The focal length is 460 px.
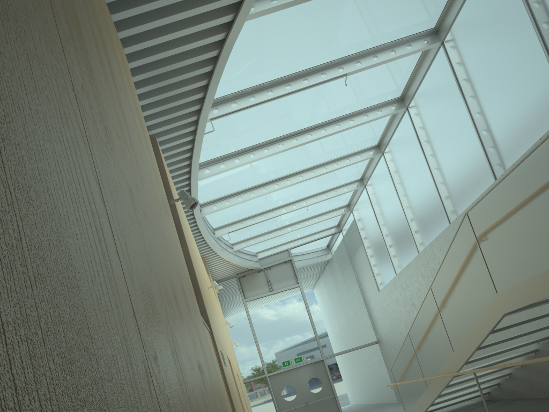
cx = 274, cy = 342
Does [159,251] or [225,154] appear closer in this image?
[159,251]

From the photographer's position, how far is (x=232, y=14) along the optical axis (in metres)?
4.92

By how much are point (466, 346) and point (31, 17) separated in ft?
20.2

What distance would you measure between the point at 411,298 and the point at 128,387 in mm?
11397

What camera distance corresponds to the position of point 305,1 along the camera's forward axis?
5481 mm

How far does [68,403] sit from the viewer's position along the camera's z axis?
19.9 inches

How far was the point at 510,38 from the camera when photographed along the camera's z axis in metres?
5.95

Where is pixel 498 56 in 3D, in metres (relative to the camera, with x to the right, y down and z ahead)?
(3.07, -3.93, 6.25)

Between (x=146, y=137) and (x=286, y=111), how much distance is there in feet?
18.7

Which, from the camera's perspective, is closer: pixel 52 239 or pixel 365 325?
pixel 52 239

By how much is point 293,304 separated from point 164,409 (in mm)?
14464

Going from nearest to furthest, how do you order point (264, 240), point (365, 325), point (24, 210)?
point (24, 210) → point (264, 240) → point (365, 325)

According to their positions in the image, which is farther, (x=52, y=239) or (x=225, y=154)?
(x=225, y=154)

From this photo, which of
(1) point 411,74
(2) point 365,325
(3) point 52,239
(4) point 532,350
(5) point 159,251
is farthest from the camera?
(2) point 365,325

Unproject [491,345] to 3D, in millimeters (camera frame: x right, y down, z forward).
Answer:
(2940, 38, 6176)

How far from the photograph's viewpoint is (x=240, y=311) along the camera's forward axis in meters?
15.3

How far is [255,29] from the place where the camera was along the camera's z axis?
591 centimetres

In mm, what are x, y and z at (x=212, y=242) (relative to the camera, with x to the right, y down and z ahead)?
(-1557, -2496, 11352)

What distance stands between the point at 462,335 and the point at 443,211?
367cm

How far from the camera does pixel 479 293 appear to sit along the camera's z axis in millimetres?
5511

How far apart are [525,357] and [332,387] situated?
7.86 metres

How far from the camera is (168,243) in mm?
2339

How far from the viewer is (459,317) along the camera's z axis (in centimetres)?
614
